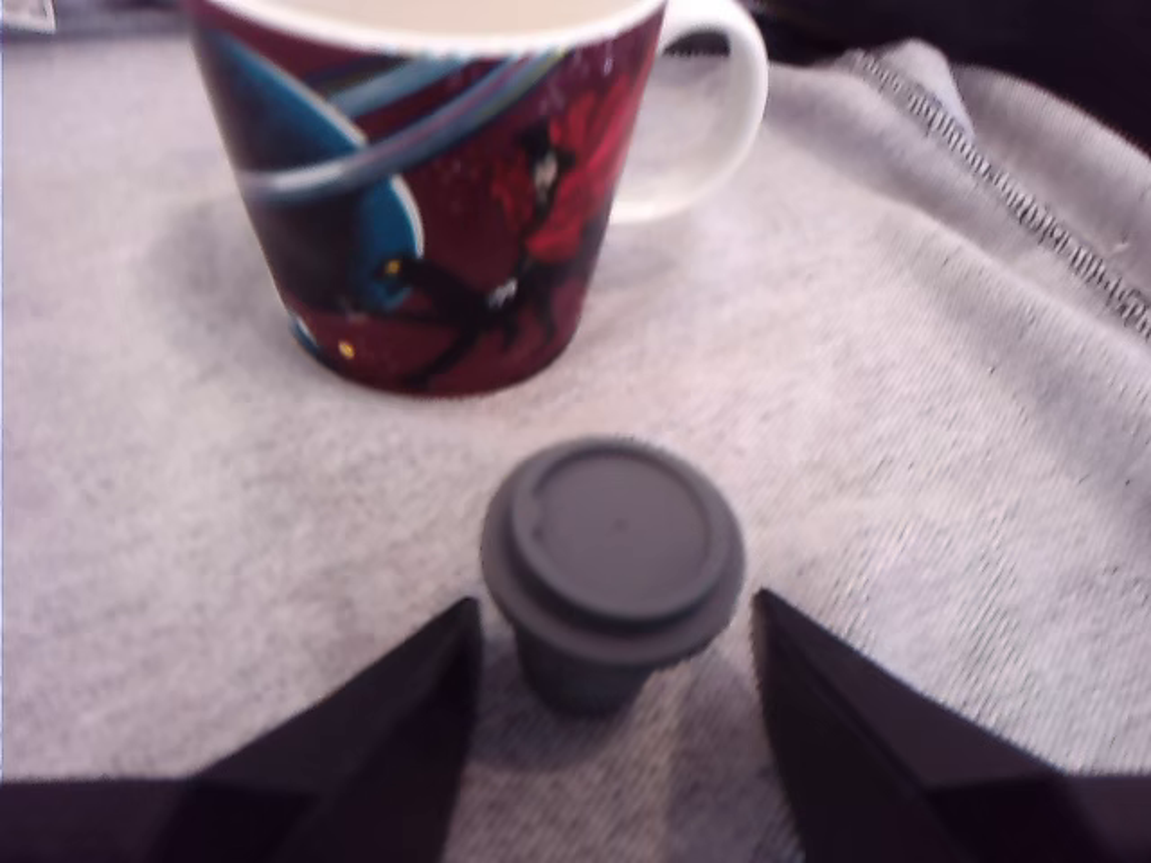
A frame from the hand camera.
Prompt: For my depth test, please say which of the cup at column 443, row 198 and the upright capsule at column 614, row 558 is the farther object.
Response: cup

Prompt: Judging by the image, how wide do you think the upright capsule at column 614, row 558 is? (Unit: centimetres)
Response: 3.3

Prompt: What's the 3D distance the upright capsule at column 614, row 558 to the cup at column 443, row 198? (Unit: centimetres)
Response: 6.7

